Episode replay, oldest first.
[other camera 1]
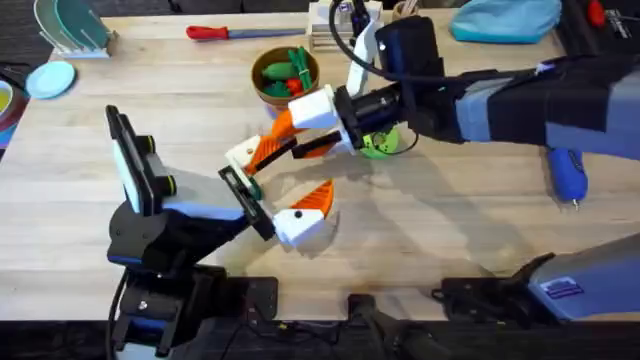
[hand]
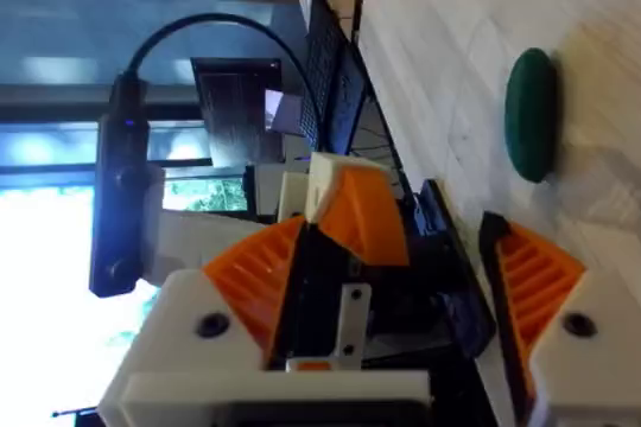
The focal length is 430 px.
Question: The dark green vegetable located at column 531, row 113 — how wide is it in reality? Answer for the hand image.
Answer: 38 mm

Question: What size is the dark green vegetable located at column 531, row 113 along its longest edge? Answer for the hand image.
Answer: 90 mm

